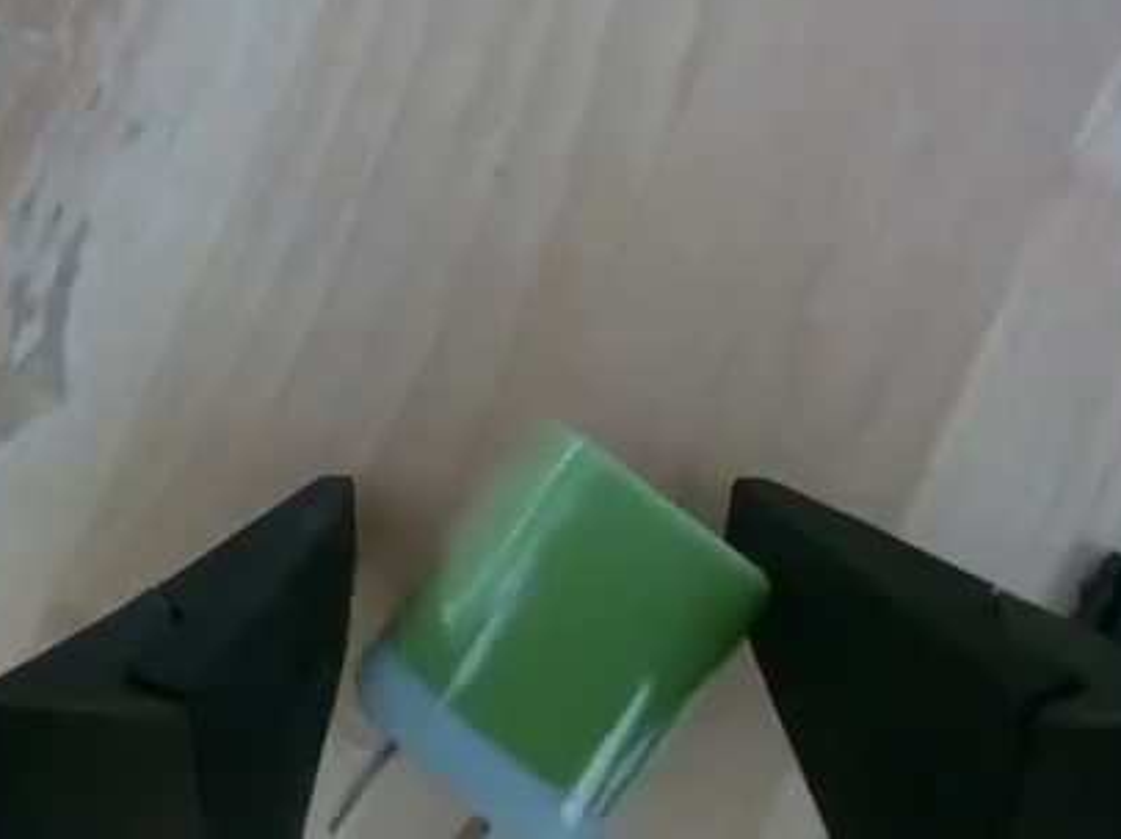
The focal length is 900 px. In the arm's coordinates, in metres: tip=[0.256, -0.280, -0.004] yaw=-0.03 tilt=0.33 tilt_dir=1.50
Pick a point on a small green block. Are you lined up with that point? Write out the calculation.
Small green block: at (567, 619)
Spot straight below the gripper: (539, 507)
Error right in the image: about -0.001 m
Error up in the image: about -0.005 m
Image right, in the arm's axes = (cos(yaw), sin(yaw)) = (cos(-0.03), sin(-0.03)) = (1.000, -0.030)
Image up, in the arm's axes = (-sin(yaw), cos(yaw)) = (0.030, 1.000)
Move = error right * image right + error up * image up = -0.001 * (1.000, -0.030) + (-0.005) * (0.030, 1.000) = (-0.001, -0.005) m
Goal = tip + move = (0.256, -0.280) + (-0.001, -0.005) = (0.255, -0.285) m
Length of the move = sqrt((-0.001)^2 + (-0.005)^2) = 0.005 m
Lined up (within 0.02 m)? 0.005 < 0.02, so yes
